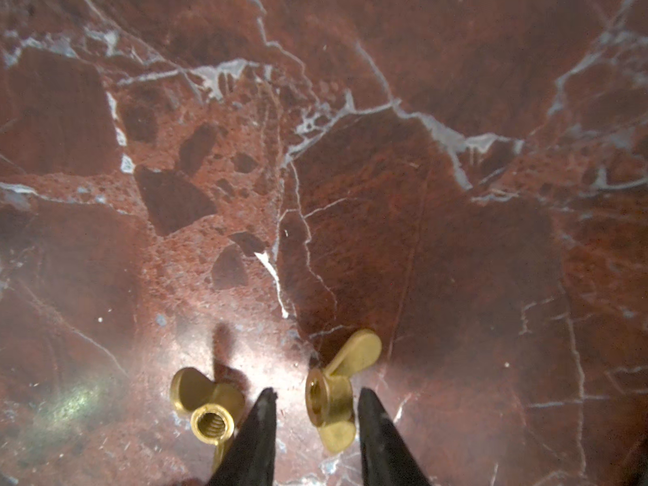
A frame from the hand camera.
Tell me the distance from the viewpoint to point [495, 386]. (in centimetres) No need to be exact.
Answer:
approximately 11 centimetres
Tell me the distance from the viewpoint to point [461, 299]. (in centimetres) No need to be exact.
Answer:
approximately 10 centimetres
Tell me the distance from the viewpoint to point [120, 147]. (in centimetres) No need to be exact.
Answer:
approximately 10 centimetres
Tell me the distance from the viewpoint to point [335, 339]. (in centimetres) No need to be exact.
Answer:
approximately 11 centimetres
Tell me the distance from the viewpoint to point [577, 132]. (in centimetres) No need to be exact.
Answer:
approximately 9 centimetres
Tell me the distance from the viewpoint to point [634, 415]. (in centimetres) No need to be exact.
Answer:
approximately 11 centimetres
